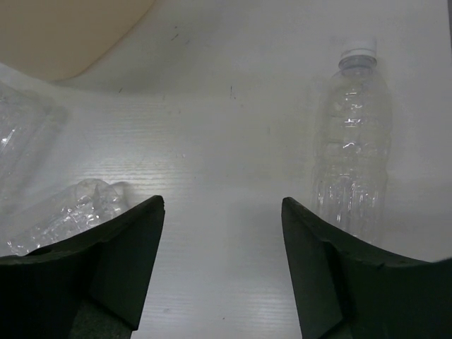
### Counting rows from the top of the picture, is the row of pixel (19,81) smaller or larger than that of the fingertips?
Smaller.

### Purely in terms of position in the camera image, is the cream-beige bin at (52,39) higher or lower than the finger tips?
Higher.

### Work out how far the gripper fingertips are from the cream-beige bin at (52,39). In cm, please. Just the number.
20.8

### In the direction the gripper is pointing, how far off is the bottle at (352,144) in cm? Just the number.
11.7

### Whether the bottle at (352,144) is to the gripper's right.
Yes.

